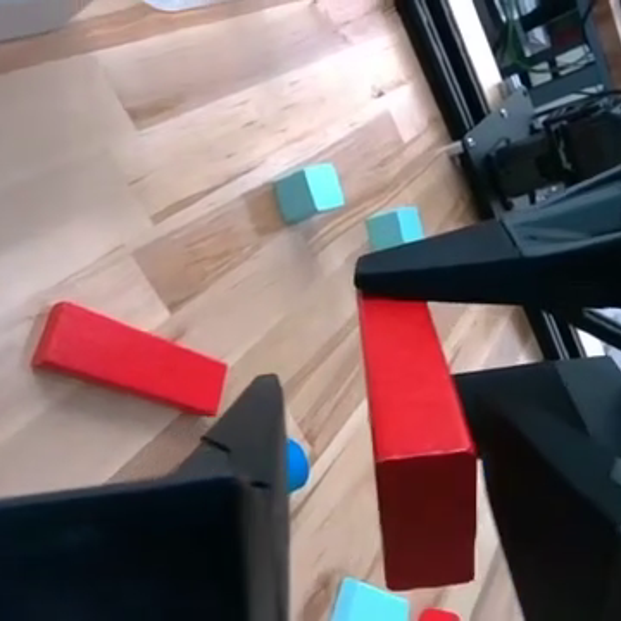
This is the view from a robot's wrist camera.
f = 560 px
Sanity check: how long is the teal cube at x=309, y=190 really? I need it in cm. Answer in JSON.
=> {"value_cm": 4.3}
